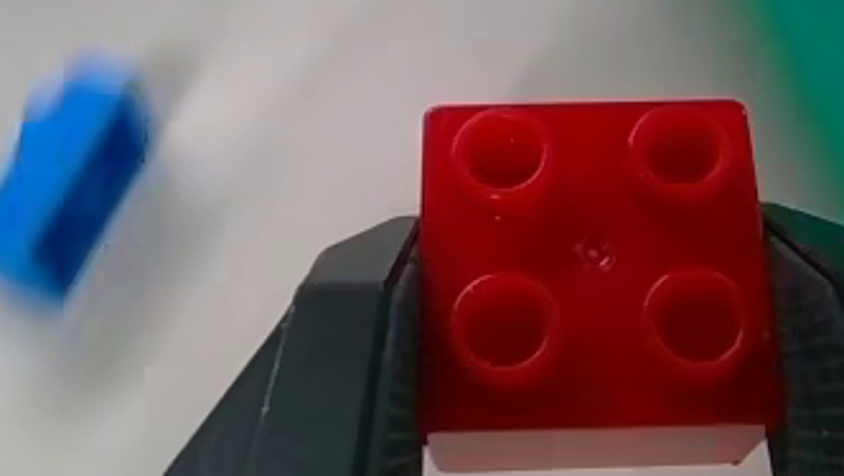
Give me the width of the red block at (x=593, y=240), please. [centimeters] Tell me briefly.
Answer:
The width of the red block at (x=593, y=240) is 3.0 centimeters.
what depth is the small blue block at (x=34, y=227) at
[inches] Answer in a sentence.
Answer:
Relative to the camera, the small blue block at (x=34, y=227) sits at a depth of 5.4 inches.
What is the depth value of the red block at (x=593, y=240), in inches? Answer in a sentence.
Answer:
The camera is separated from the red block at (x=593, y=240) by 3.4 inches.
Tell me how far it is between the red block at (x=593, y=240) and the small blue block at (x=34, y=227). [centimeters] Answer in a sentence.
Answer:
distance from the red block at (x=593, y=240) to the small blue block at (x=34, y=227) is roughly 8.9 centimeters
